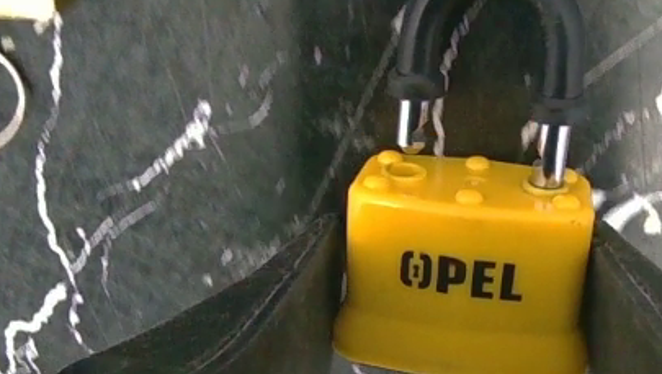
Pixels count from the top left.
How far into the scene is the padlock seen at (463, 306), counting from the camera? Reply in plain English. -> About 12.6 cm.
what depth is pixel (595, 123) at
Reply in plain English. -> Pixel (595, 123) sits about 13.3 cm away.
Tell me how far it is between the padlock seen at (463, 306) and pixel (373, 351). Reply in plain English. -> Around 1.9 cm.
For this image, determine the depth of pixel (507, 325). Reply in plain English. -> I'd estimate 12.6 cm.
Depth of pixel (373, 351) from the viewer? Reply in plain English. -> The camera is 13.2 cm from pixel (373, 351).
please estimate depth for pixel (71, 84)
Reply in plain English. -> Somewhere near 15.1 cm.
